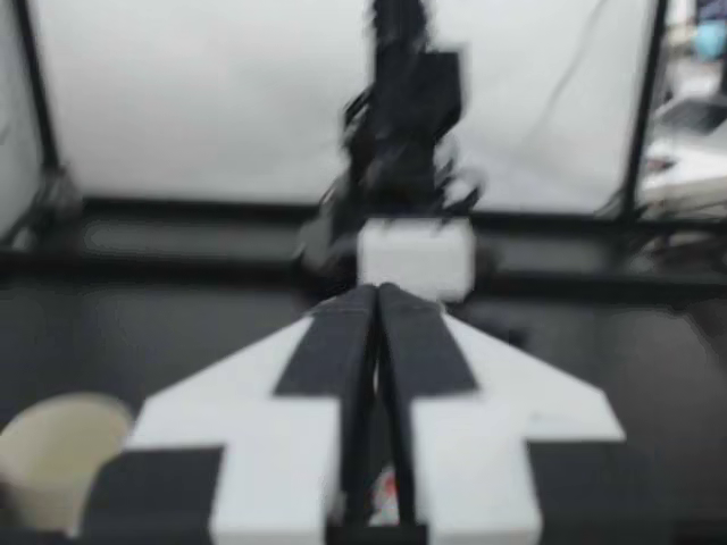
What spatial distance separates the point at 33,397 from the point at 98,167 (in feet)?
1.408

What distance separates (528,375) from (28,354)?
2.169 feet

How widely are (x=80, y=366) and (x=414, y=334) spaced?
605mm

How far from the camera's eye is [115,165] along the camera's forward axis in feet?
3.063

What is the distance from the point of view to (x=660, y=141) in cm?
115.9

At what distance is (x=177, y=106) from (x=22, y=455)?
1.789 ft

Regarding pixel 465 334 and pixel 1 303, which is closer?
pixel 465 334

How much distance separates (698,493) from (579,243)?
412mm

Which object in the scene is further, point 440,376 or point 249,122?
point 249,122

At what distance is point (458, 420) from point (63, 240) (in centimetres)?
87.5

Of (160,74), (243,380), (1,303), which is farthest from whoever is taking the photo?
(160,74)

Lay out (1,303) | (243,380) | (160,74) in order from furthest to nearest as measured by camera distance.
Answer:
(160,74) → (1,303) → (243,380)

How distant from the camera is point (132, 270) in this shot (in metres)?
0.776

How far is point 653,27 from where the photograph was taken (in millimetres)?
843

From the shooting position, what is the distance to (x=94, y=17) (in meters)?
0.847

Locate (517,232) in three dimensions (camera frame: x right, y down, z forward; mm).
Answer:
(165, -46, 911)

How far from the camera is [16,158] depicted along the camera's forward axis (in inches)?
34.07

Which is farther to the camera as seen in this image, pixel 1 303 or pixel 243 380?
pixel 1 303

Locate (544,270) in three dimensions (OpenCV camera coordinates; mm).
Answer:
(172, 2, 788)

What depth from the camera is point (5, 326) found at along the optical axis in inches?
26.87

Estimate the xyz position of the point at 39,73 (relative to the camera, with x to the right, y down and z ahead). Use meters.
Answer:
(-0.418, -0.236, 0.872)

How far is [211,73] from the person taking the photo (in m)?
0.876

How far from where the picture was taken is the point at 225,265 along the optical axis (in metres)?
0.771
